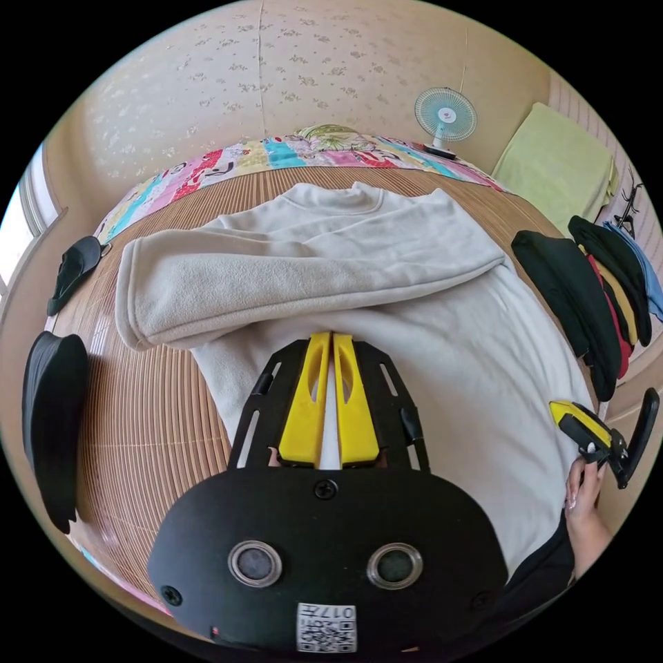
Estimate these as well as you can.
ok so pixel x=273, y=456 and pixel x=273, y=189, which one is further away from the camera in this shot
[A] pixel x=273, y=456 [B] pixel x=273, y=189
[B] pixel x=273, y=189
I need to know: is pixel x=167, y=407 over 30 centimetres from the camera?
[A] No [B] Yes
[A] No
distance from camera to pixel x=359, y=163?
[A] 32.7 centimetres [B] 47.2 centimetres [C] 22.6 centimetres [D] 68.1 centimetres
[B] 47.2 centimetres
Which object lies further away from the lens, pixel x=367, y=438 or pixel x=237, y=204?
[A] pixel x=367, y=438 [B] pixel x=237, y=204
[B] pixel x=237, y=204
